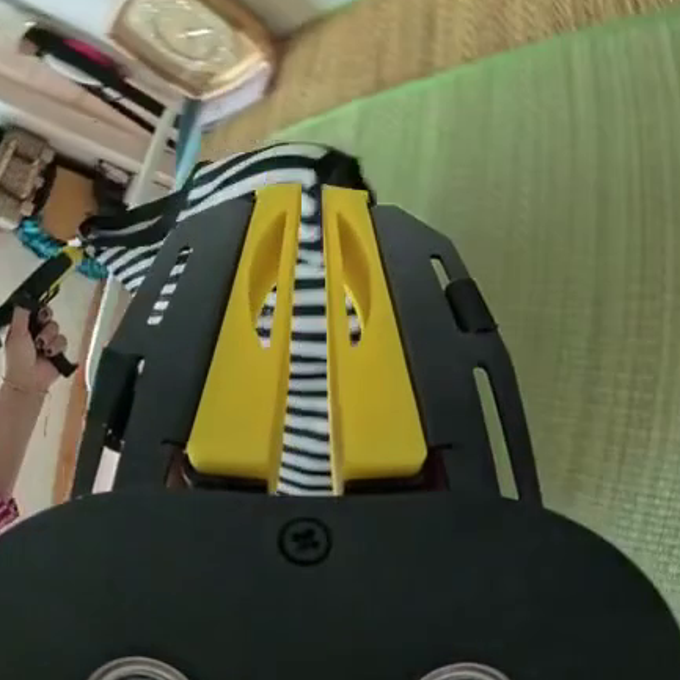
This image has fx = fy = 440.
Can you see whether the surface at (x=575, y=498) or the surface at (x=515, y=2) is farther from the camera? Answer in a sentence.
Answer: As for the surface at (x=575, y=498) and the surface at (x=515, y=2), the farther away is the surface at (x=515, y=2).
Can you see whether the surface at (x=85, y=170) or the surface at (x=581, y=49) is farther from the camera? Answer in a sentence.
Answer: As for the surface at (x=85, y=170) and the surface at (x=581, y=49), the farther away is the surface at (x=85, y=170).
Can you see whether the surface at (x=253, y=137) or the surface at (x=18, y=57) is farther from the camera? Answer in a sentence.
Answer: As for the surface at (x=253, y=137) and the surface at (x=18, y=57), the farther away is the surface at (x=18, y=57).
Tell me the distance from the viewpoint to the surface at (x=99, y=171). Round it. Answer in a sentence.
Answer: Along the camera's viewing axis, the surface at (x=99, y=171) is 226 centimeters out.
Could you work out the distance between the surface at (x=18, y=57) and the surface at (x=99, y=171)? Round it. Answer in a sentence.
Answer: The estimated distance from the surface at (x=99, y=171) to the surface at (x=18, y=57) is 110 centimeters.
